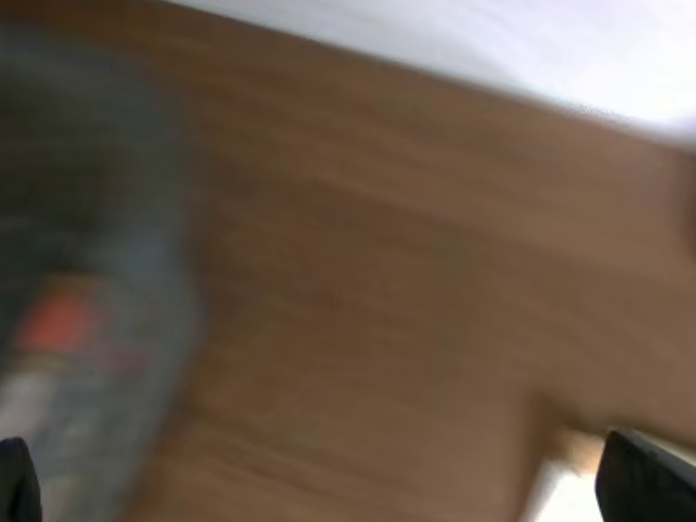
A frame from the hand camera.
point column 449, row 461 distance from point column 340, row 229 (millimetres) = 227
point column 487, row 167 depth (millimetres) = 566
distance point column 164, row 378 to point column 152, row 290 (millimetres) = 78
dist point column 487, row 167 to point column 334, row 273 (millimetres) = 185
